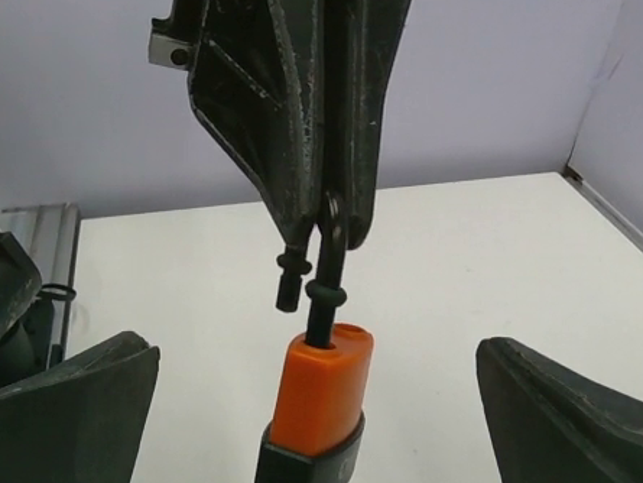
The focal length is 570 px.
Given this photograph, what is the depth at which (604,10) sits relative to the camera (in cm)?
77.8

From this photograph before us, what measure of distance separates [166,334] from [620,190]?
65.3 cm

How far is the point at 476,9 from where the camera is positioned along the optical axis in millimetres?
736

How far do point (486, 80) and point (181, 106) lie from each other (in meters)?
0.416

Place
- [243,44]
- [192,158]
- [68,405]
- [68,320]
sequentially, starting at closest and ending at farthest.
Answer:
1. [68,405]
2. [243,44]
3. [68,320]
4. [192,158]

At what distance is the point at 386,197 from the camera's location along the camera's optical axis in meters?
0.804

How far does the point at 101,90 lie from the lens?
0.687m

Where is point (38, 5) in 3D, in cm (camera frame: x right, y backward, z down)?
(-30.3, -61.9, -25.2)

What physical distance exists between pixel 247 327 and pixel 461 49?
18.35 inches

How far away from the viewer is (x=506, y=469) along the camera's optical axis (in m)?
0.125

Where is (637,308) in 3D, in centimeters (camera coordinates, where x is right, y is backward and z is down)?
(36.2, -63.8, 7.7)

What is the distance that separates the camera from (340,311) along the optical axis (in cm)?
61.6

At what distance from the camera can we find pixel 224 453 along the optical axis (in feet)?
1.547

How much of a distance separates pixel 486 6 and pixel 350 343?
0.702 metres

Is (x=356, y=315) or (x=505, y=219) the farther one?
(x=505, y=219)

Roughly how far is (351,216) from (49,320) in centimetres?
50.9

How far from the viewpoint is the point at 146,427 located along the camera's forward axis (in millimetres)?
489

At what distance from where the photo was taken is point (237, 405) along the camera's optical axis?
1.679 ft

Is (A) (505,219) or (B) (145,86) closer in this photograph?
(B) (145,86)

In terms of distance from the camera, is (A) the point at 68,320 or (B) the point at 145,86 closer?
(A) the point at 68,320

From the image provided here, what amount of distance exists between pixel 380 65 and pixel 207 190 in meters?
0.666

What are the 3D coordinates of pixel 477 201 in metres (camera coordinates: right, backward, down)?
(0.221, -0.807, -0.056)

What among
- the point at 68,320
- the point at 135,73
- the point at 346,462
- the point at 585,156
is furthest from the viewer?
the point at 585,156
